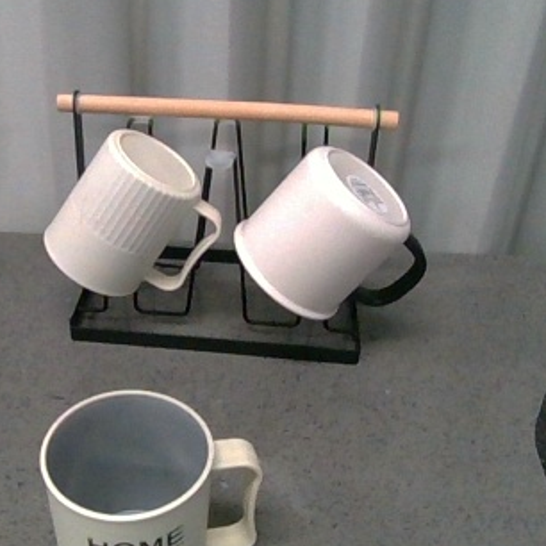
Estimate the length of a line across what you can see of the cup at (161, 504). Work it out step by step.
Physical size ≈ 10.4 cm
Edge pixels: (55, 527), (259, 483)
Size in the image = sqrt((259 - 55)^2 + (527 - 483)^2) = 209 px
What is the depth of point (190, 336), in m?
0.549
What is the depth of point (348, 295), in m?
0.497
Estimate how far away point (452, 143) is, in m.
0.652
